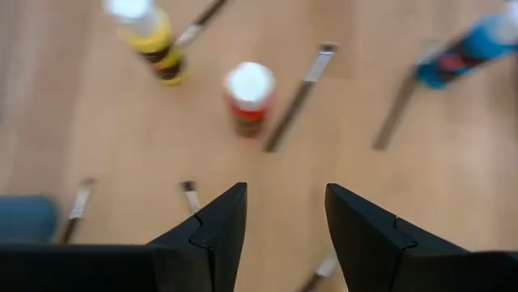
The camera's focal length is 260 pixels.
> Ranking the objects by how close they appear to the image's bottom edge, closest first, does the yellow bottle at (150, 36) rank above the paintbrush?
No
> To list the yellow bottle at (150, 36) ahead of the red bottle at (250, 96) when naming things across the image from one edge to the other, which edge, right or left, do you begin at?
Left
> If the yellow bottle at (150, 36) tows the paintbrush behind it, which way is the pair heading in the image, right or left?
Left
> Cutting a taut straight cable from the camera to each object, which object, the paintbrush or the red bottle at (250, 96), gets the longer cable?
The paintbrush
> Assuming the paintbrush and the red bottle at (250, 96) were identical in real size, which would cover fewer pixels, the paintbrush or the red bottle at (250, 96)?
The paintbrush
